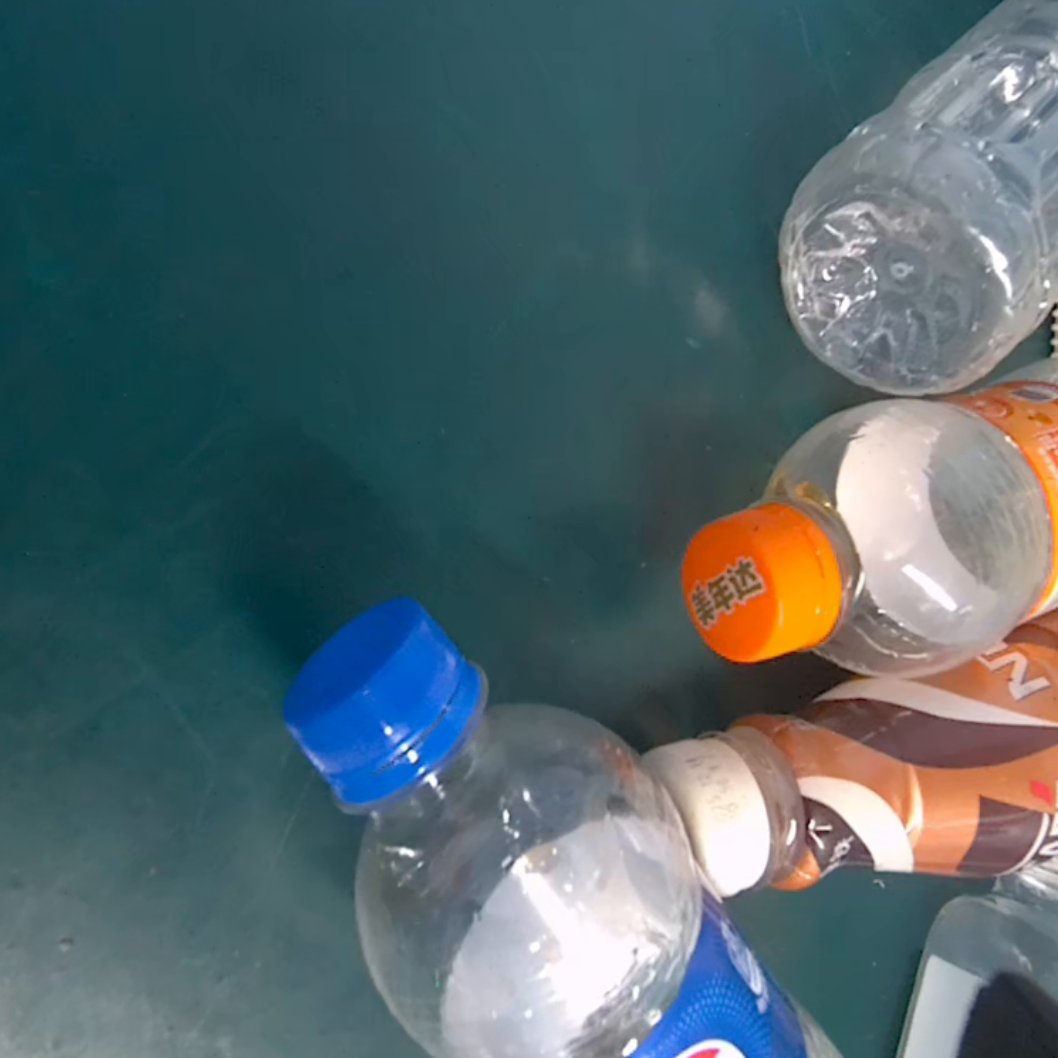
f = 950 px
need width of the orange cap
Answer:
Around 1.3 inches across.
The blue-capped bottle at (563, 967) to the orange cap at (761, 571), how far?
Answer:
That's roughly 3.2 inches.
